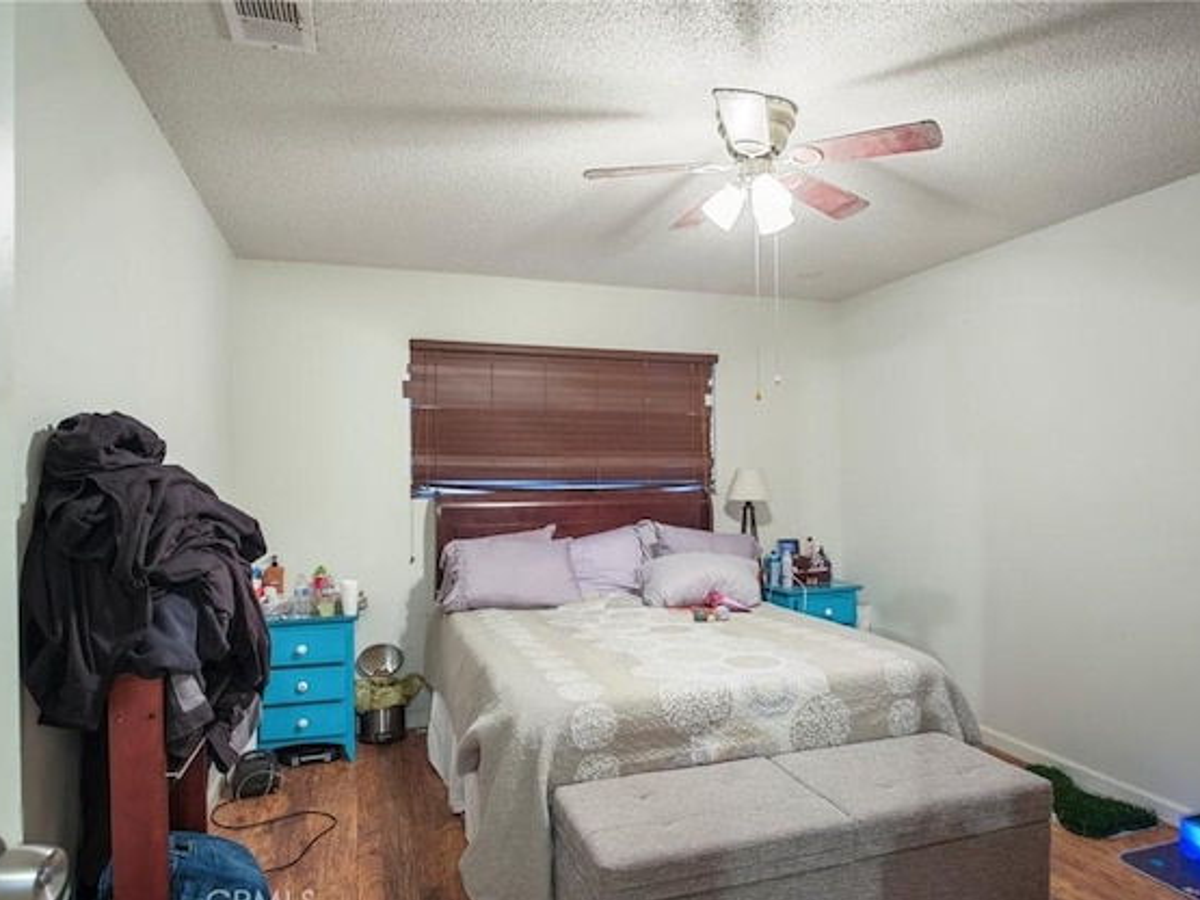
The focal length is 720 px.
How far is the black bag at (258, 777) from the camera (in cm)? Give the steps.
Edge pixels: (229, 779), (281, 778)
True span ≈ 21.2 cm
Span in pixels = √((281 - 229)² + (779 - 778)²) = 52 px
Distance from the camera = focal length · true span / span in pixels = 720 · 21.2 / 52 = 293.5 cm
